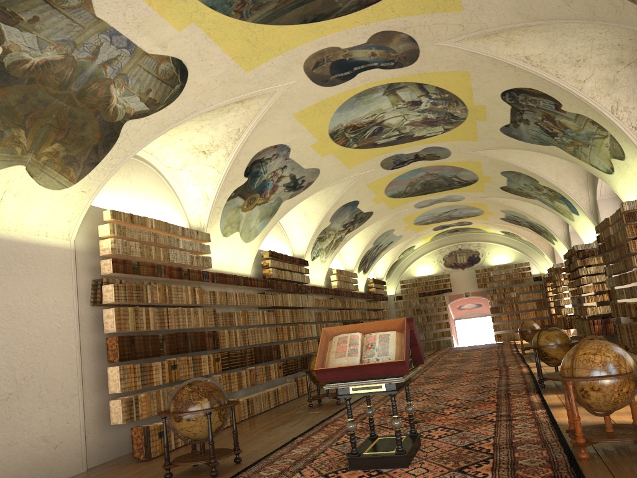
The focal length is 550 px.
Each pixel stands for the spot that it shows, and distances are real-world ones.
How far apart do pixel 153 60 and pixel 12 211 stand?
3459mm

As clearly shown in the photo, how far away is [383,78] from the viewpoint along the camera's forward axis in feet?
41.6

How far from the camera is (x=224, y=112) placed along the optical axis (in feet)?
40.5

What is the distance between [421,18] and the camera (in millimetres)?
10152

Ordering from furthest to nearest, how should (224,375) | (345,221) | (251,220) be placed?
(345,221) > (251,220) > (224,375)

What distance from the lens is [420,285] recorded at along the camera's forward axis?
3723 cm

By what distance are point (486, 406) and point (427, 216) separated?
63.5 feet

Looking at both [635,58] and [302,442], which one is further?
[635,58]

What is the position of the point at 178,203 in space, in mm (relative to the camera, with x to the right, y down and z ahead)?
(-3676, -1210, 14452)

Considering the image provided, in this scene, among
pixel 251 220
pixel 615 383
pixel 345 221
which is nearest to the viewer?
pixel 615 383

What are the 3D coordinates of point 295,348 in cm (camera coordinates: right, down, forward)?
(-80, 338, 1900)

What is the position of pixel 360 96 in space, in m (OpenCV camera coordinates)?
(1.03, -3.75, 13.52)

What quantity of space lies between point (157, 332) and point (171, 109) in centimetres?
506

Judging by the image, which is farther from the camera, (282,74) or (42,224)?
(282,74)

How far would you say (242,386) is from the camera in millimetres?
14799

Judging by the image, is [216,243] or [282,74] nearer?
[282,74]

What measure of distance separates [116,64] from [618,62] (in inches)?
373

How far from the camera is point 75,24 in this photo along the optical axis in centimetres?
801

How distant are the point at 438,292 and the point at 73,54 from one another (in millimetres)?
31262

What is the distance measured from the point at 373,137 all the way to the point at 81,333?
32.5 feet

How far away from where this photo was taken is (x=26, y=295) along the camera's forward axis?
30.2ft

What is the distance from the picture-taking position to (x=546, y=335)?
13.2 meters

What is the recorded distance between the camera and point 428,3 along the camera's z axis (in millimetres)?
9642
